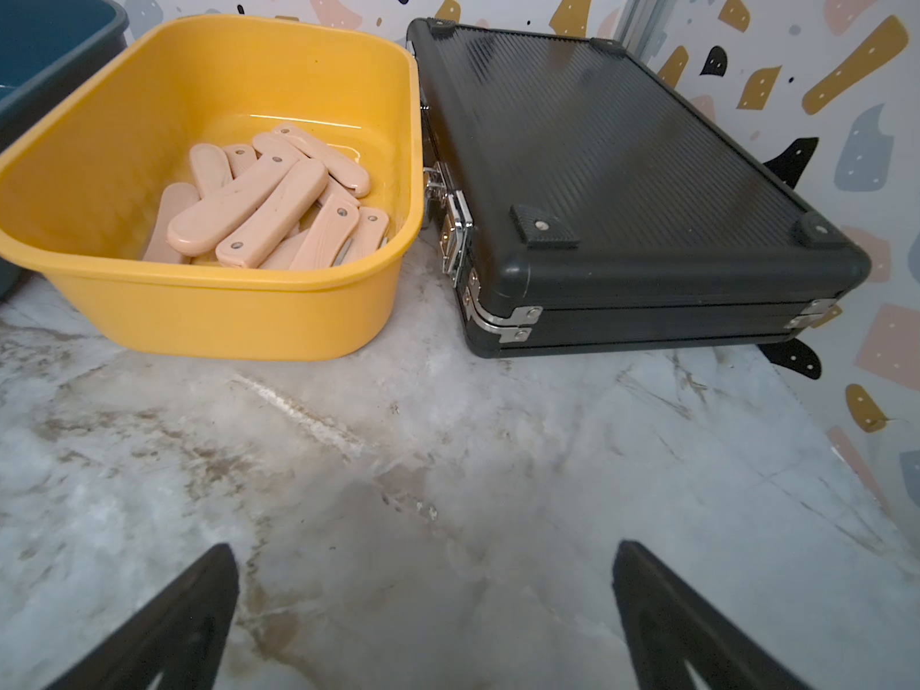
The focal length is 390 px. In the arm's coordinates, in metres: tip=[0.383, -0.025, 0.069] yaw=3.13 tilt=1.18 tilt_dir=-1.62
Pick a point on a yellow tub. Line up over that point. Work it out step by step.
Yellow tub: at (218, 317)
Where the gripper would land: (413, 606)
Gap right in the image ≈ -0.080 m
Gap up in the image ≈ 0.077 m
Image right, in the arm's axes = (cos(yaw), sin(yaw)) = (cos(3.13), sin(3.13)) = (-1.000, 0.012)
Image up, in the arm's axes = (-sin(yaw), cos(yaw)) = (-0.012, -1.000)
Move = gap right × image right + gap up × image up = -0.080 × (-1.000, 0.012) + 0.077 × (-0.012, -1.000) = (0.079, -0.078) m
Target = tip + move = (0.383, -0.025) + (0.079, -0.078) = (0.462, -0.103) m
Distance to move = √(0.079² + (-0.078)²) = 0.111 m
Lined up to begin with (within 0.02 m)? 0.111 ≥ 0.02, so no
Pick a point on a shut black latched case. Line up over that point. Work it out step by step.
Shut black latched case: at (630, 150)
Where the gripper would land: (413, 606)
Gap right in the image ≈ 0.119 m
Gap up in the image ≈ 0.210 m
Image right, in the arm's axes = (cos(yaw), sin(yaw)) = (cos(3.13), sin(3.13)) = (-1.000, 0.012)
Image up, in the arm's axes = (-sin(yaw), cos(yaw)) = (-0.012, -1.000)
Move = gap right × image right + gap up × image up = 0.119 × (-1.000, 0.012) + 0.210 × (-0.012, -1.000) = (-0.122, -0.209) m
Target = tip + move = (0.383, -0.025) + (-0.122, -0.209) = (0.261, -0.234) m
Distance to move = √((-0.122)² + (-0.209)²) = 0.242 m
Lined up to begin with (within 0.02 m)? 0.242 ≥ 0.02, so no
